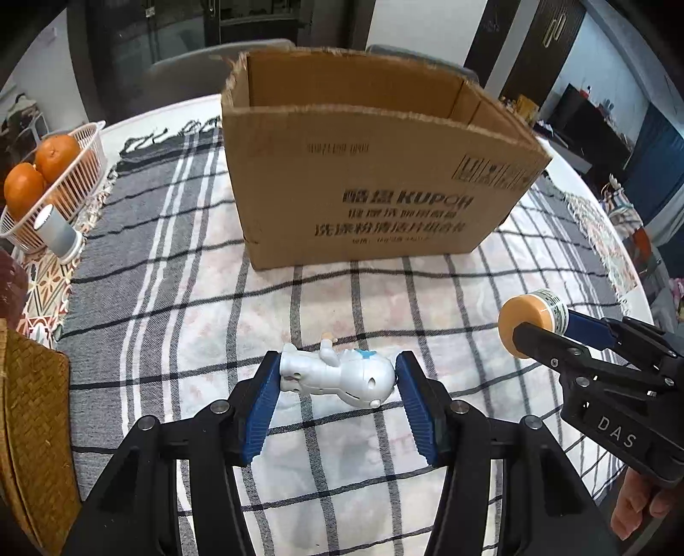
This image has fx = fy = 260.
Let me know the depth of the point at column 218, row 147. Measure in inches. Roughly 12.0 inches.
how far between the point at column 388, row 197 and the point at column 455, row 181
Measure in inches. It comes to 1.9 inches.
Estimate the camera's range to the point at column 388, row 197. Measure in inches. Estimated at 6.4 inches.
depth check: the point at column 455, row 181 beyond the point at column 113, row 301? (yes/no) No
How far is the point at column 177, row 288 located from the point at column 218, row 147? Measure in inches. Somewhere around 8.9 inches.
